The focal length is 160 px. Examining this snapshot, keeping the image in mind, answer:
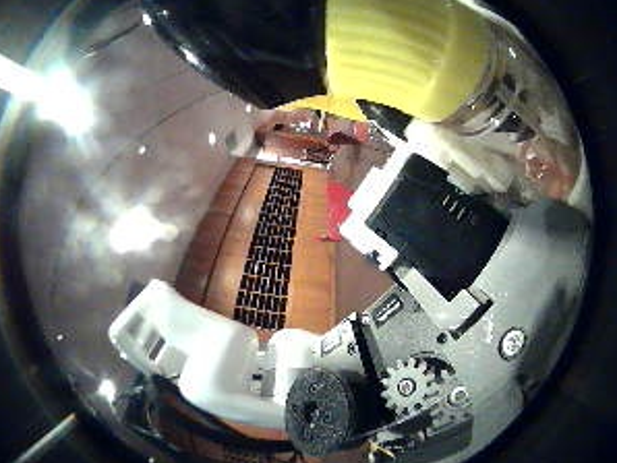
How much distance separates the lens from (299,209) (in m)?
3.380

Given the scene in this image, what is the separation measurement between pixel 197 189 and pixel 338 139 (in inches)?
107.74

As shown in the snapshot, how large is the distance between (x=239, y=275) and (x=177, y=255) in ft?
4.171

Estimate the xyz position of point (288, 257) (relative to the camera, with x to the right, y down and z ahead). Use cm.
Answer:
(-35.5, 47.3, 286.9)

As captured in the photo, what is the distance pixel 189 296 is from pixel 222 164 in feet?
9.483

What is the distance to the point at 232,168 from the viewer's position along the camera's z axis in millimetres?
3756

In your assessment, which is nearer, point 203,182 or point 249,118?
point 203,182

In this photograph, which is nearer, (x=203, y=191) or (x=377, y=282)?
(x=377, y=282)

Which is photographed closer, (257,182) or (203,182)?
(203,182)

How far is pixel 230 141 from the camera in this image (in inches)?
126.41

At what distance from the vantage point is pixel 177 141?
1.700 meters

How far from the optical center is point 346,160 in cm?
290.4

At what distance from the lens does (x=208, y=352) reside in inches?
5.98

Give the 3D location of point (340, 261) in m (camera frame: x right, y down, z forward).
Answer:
(0.549, 0.519, 2.690)

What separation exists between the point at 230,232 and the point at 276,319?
5.969 feet

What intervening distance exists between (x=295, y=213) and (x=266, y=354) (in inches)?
124.63

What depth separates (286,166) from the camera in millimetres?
3998

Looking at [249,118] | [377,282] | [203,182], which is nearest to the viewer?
[377,282]

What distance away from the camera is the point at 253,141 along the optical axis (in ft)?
14.457

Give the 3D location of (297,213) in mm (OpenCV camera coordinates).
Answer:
(-239, -369, 3332)

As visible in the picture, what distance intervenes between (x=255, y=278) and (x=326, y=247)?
140.2cm

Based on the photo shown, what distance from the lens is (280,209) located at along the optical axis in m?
3.339

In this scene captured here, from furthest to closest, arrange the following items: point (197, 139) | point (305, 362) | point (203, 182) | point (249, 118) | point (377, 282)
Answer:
point (249, 118)
point (203, 182)
point (197, 139)
point (377, 282)
point (305, 362)
